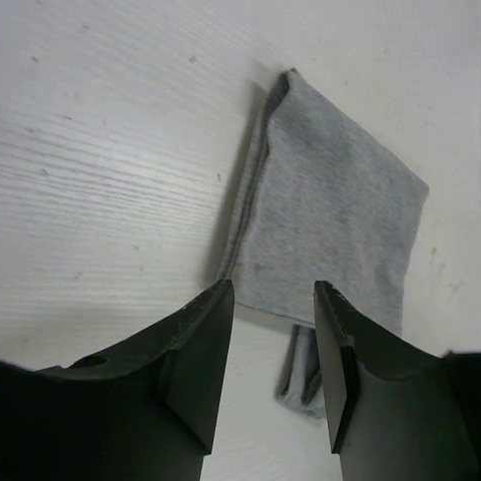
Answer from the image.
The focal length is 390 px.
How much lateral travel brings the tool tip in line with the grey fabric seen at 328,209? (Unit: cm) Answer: Close to 4 cm to the right.
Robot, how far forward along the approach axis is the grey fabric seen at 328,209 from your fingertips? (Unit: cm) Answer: 11 cm along the approach axis.
